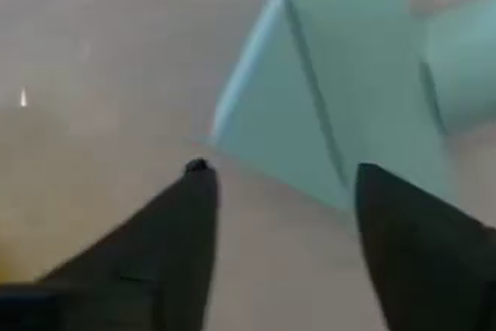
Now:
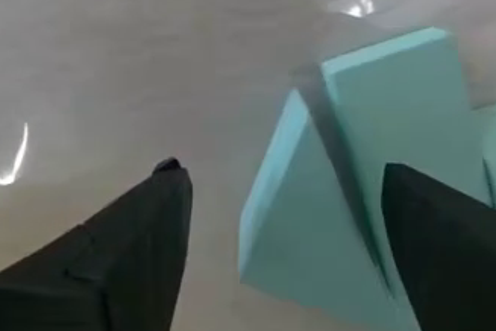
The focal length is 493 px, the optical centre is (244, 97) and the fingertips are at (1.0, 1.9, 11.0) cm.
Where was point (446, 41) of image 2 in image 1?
out of view
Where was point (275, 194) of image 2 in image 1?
[245, 86]
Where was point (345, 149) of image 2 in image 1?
[300, 49]
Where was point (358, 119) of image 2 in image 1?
[312, 19]
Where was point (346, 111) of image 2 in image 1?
[302, 13]
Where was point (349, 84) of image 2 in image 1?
out of view
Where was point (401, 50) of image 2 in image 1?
out of view
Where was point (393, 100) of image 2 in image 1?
[342, 3]
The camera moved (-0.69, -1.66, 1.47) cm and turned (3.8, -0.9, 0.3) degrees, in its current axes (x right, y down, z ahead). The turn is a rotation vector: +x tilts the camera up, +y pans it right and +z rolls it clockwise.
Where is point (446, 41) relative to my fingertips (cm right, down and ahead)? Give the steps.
Match in image 1: out of view, so can't triangulate
Estimated depth ≈ 11.1 cm
Right of the camera = (x - centre x) × depth / focal length = (446 - 244) × 11.1 / 493 = 4.5 cm
Down from the camera = (y - centre y) × depth / focal length = (41 - 97) × 11.1 / 493 = -1.3 cm
From the fingertips = (right, down, depth) - fingertips = (4.5, -1.3, 11.1) - (1.0, 1.9, 11.0) = (3.5, -3.2, 0.1) cm
Between the fingers? no
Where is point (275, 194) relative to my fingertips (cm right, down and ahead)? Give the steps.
Match in image 1: (245, 86)
Lens distortion: small
Without the rotation = (245, 86) rotated by (-3.8, 0.9, -0.3) degrees = (253, 119)
Disparity in y = 119 - 194 = -75 px
Pixels from centre = 119 - 97 = 22 px
Depth = (focal length × move down - pixels from centre × move ahead) / disparity = (493 × (-1.66) - 22 × 1.47) / (-75) = (-818.38 - 32.34) / (-75) = -850.72 / (-75) = 11.3 cm
Right of the camera = (x - centre x) × depth / focal length = (275 - 244) × 11.3 / 493 = 0.7 cm
Down from the camera = (y - centre y) × depth / focal length = (194 - 97) × 11.3 / 493 = 2.2 cm
From the fingertips = (right, down, depth) - fingertips = (0.7, 2.2, 11.3) - (1.0, 1.9, 11.0) = (-0.3, 0.3, 0.3) cm
Between the fingers? yes
